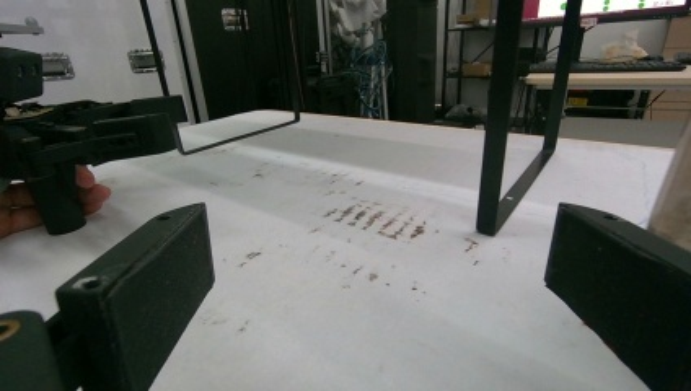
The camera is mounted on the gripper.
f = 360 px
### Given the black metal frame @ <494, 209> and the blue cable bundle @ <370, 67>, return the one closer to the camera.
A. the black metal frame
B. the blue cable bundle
A. the black metal frame

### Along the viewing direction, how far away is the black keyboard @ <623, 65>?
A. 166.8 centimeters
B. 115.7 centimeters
B. 115.7 centimeters

